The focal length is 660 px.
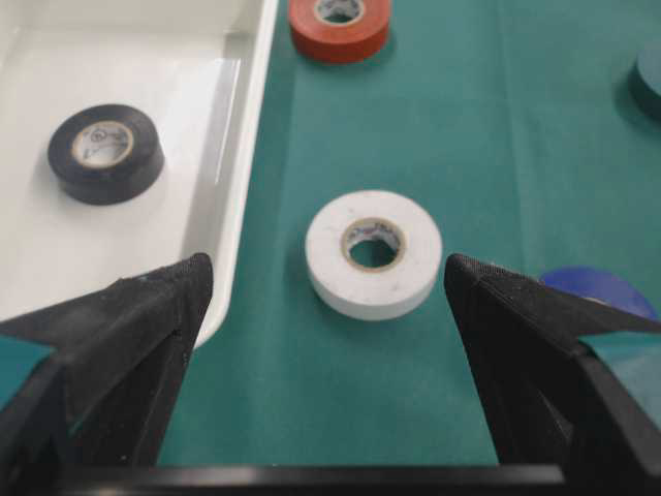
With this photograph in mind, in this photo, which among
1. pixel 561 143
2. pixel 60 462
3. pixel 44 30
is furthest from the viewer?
pixel 44 30

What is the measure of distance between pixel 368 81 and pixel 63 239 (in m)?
0.230

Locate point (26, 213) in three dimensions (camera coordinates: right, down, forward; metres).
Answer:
(-0.182, -0.019, 0.407)

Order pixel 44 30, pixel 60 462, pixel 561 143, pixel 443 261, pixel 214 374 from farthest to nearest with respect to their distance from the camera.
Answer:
pixel 44 30 → pixel 561 143 → pixel 443 261 → pixel 214 374 → pixel 60 462

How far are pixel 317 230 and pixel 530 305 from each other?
0.862 feet

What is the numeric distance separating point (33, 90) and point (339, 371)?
297mm

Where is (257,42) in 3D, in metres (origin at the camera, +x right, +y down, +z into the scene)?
(-0.041, -0.129, 0.424)

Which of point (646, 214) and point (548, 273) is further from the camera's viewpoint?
point (646, 214)

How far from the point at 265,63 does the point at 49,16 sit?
193mm

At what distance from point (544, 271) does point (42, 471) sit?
33.8cm

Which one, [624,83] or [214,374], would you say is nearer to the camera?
[214,374]

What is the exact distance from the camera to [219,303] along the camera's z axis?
0.327 m

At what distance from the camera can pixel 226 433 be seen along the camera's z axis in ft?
1.100

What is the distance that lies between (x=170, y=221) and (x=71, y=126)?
90mm

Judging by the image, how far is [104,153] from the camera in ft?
1.393

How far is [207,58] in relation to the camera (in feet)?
1.564

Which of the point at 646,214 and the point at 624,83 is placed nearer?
the point at 646,214

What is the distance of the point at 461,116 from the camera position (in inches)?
17.52

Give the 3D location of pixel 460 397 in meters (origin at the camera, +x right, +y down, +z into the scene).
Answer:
(0.073, 0.080, 0.343)

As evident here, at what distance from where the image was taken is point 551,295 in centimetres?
12.5

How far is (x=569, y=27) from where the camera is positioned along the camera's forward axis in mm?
489

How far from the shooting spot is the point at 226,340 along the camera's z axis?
1.188 feet

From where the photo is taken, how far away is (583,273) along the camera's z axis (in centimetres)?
35.9
